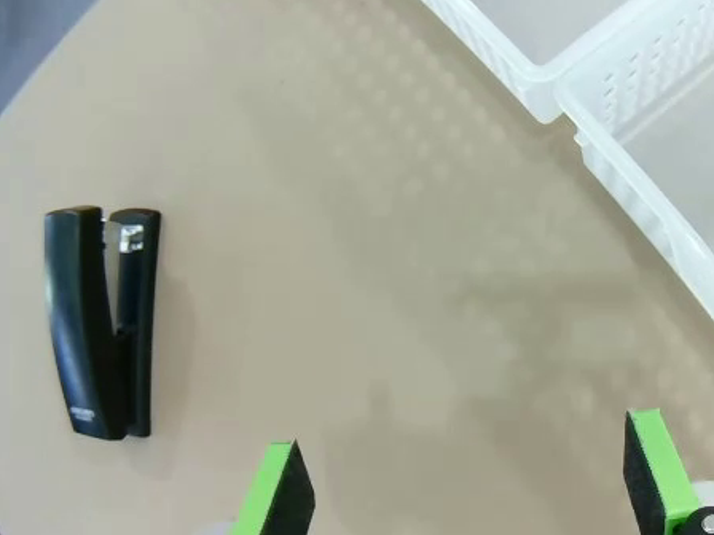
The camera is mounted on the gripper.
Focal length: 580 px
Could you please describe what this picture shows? A black stapler lies on a beige surface near white perforated baskets, with green and black gripper fingers visible at the bottom edge.
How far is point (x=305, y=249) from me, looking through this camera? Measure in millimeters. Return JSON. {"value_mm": 272}
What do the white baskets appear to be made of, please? They appear to be plastic.
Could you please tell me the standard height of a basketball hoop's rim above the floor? 10 feet (about 3.05 metres).
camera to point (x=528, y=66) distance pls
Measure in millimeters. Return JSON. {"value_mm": 175}
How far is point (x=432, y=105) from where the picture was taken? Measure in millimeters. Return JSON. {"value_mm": 260}
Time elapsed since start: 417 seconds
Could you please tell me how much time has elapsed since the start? 417 seconds have elapsed since the start.
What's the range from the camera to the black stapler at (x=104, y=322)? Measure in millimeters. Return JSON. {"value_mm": 262}
